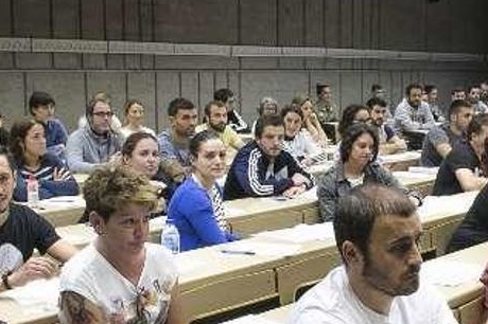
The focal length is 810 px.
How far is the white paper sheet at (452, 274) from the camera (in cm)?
329.3
